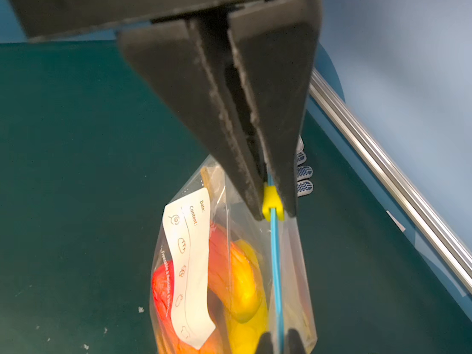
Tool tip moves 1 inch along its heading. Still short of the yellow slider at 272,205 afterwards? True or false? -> true
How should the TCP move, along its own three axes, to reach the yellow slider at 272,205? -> 0.1 inches to the left, 1.2 inches up and 1.5 inches forward
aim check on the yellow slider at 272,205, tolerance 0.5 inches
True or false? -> false
